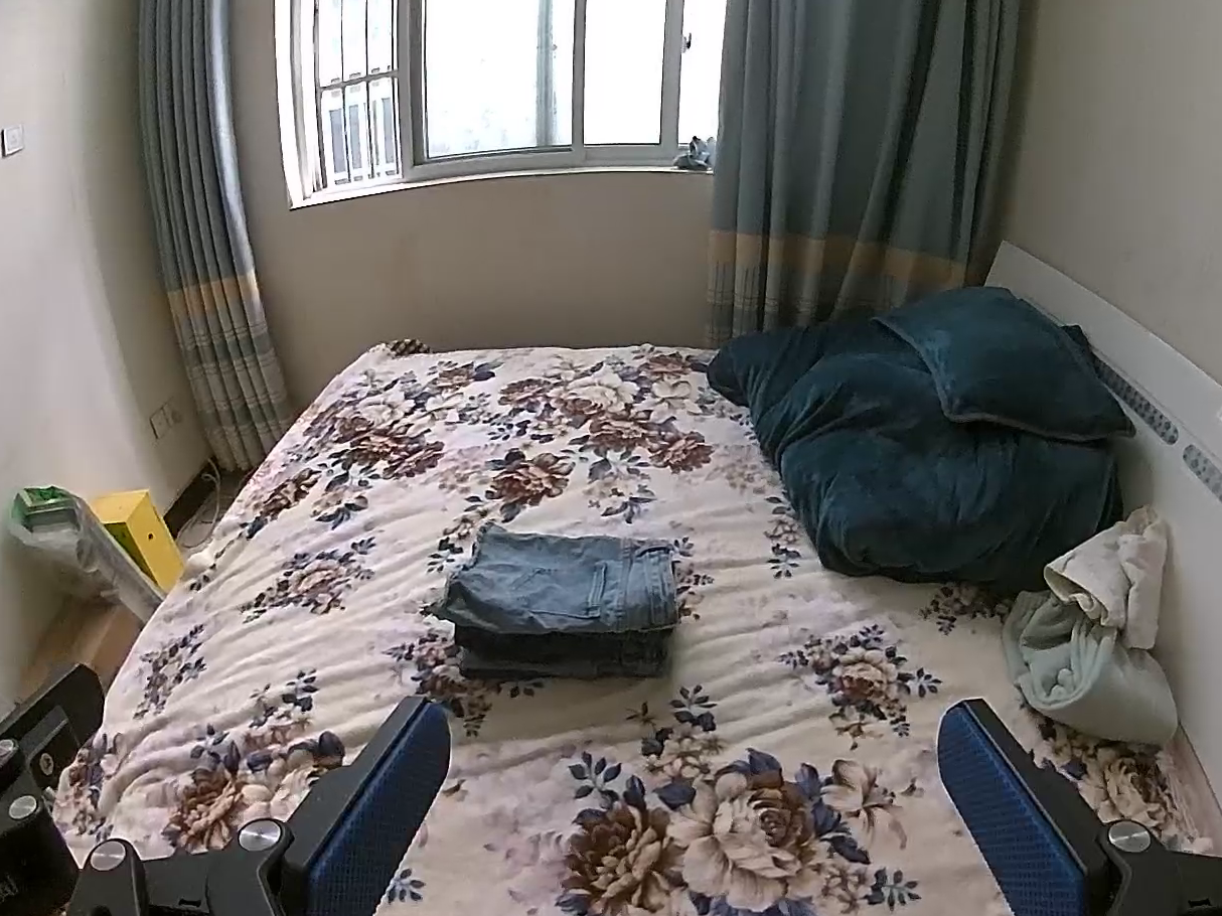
Need the farther of the dark garment at x=537, y=606 and the floral blanket at x=705, y=905 from the camera. Reply in plain English. -> Between the dark garment at x=537, y=606 and the floral blanket at x=705, y=905, the one lying at greater depth is the dark garment.
Figure out the length of the dark garment at x=537, y=606. A rough figure will do. Reply in plain English. -> The physical length of the dark garment at x=537, y=606 comes to roughly 13 inches.
Straight-line distance, the floral blanket at x=705, y=905 to the dark garment at x=537, y=606? A rough figure will do. Reply in plain English. -> The floral blanket at x=705, y=905 and the dark garment at x=537, y=606 sit about 18 inches from each other.
